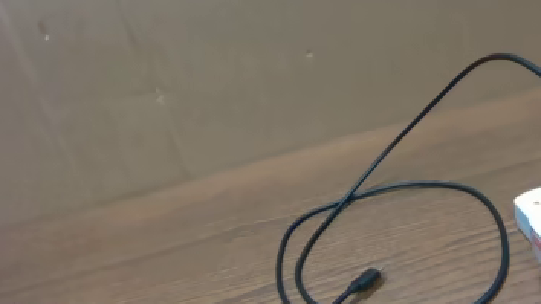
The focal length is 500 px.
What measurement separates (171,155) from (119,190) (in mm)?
91

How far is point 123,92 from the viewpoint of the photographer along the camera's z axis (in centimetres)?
62.3

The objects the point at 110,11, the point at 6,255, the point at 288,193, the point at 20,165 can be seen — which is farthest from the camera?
the point at 20,165

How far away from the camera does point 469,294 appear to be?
0.332 metres

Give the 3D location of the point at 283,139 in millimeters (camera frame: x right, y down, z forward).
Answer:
(18, -16, 638)

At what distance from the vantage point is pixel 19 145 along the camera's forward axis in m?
0.656

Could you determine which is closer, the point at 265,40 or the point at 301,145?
the point at 265,40

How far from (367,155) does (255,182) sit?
0.134 m

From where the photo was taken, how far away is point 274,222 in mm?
497

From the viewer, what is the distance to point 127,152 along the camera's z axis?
2.142 ft

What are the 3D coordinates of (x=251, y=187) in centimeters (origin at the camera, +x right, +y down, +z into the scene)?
(-2.1, 4.1, 58.4)

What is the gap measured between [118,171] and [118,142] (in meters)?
0.042

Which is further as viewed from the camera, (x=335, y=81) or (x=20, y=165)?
(x=20, y=165)

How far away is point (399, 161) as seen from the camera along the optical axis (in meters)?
0.527

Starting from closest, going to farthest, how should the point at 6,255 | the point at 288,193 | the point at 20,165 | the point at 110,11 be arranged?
the point at 288,193, the point at 110,11, the point at 6,255, the point at 20,165

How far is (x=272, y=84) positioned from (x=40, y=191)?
34.7 centimetres

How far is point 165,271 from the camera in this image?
0.478 m

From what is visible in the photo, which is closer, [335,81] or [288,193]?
[288,193]

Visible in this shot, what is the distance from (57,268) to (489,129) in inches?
19.63

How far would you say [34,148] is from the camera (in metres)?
0.657

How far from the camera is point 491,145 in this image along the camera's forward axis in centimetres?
49.7

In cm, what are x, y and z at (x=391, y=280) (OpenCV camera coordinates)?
(9.2, 9.7, 36.9)

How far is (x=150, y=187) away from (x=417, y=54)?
0.384m
